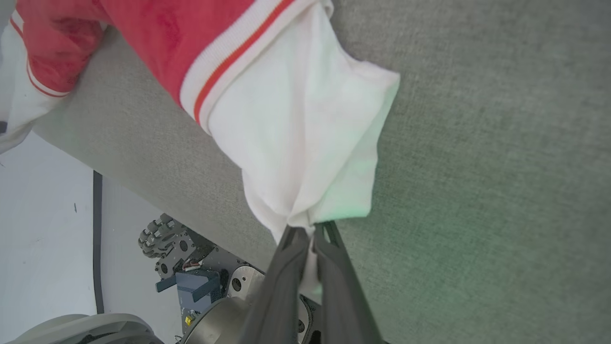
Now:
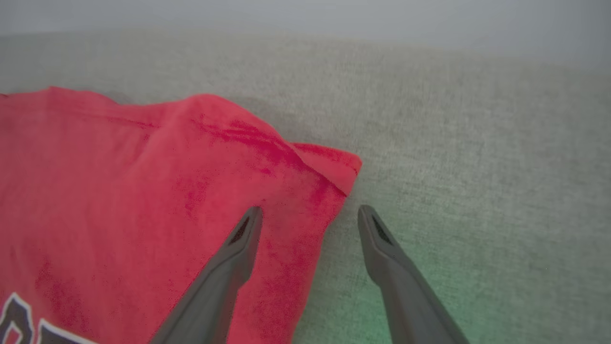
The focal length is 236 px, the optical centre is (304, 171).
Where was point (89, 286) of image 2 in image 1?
out of view
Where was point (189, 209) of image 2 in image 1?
out of view
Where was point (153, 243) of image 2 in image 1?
out of view
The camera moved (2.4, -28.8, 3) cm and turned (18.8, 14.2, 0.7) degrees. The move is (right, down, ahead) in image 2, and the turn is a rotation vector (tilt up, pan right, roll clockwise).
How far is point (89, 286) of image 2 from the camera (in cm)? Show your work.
Same point in image 1: out of view, so can't triangulate
Depth ≈ 15.3 cm
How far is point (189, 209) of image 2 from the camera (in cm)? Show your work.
Same point in image 1: out of view, so can't triangulate
Depth ≈ 15.6 cm
